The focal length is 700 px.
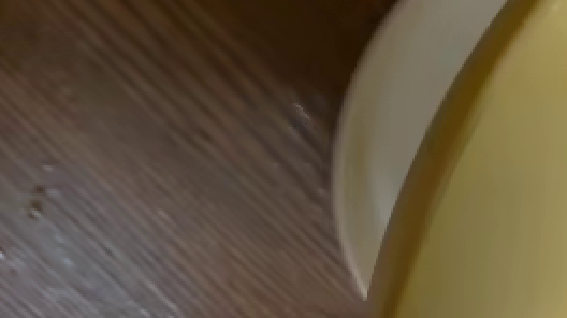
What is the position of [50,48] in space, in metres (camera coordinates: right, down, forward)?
(-0.077, -0.037, 0.242)

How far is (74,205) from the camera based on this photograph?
0.26 meters

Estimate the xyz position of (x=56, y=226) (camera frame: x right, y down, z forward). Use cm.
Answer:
(-8.1, 2.4, 26.4)

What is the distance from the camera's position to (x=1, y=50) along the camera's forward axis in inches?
9.55

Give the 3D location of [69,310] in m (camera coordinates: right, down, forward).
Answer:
(-0.080, 0.057, 0.275)

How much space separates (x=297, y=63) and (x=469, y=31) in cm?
5.9

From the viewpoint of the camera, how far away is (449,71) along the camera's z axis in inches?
9.19

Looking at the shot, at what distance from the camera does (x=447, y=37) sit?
9.04 inches

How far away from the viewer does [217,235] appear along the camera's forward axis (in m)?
0.26

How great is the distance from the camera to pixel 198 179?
0.26 metres

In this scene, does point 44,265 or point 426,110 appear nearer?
point 426,110

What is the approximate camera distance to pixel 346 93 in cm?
24.2

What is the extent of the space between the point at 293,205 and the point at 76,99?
0.08 meters

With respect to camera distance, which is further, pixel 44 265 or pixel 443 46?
pixel 44 265

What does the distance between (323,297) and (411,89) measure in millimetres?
88

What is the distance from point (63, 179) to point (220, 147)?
57 mm

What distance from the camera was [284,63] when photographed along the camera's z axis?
24.0cm

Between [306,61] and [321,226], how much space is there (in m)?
0.06

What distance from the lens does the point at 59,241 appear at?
266mm

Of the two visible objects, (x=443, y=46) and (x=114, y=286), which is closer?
(x=443, y=46)

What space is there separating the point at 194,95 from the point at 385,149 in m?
0.07
